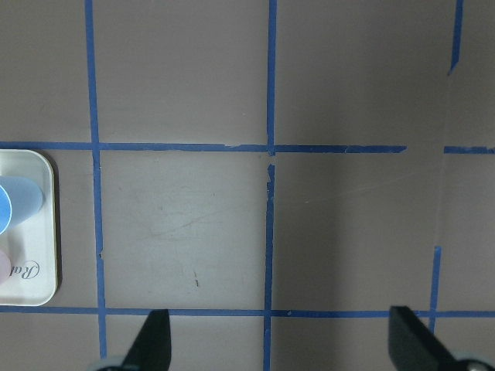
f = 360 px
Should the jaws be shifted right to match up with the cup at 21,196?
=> no
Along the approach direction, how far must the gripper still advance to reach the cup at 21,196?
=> 28.0 centimeters along the approach axis.
